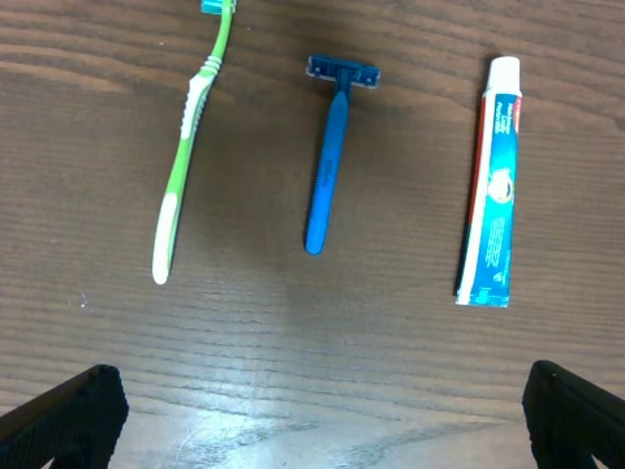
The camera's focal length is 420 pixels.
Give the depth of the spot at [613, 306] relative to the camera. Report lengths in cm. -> ~25.9 centimetres
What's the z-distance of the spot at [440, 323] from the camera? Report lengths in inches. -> ~9.8 inches
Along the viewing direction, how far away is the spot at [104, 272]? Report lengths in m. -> ~0.236 metres
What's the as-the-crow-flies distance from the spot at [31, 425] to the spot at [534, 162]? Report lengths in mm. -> ~276 millimetres
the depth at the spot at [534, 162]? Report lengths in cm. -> ~26.0 centimetres
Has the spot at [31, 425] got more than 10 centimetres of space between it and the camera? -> no
